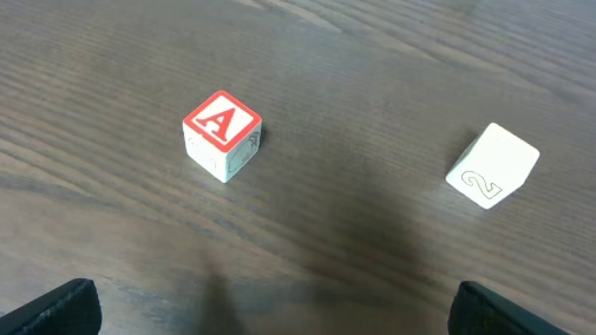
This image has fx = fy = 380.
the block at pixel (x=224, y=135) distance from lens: 19 centimeters
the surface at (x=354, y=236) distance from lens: 21 centimeters
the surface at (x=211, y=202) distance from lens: 20 centimeters
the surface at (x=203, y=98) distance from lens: 24 centimeters
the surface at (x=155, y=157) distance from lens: 21 centimeters
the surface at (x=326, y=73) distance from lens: 26 centimeters
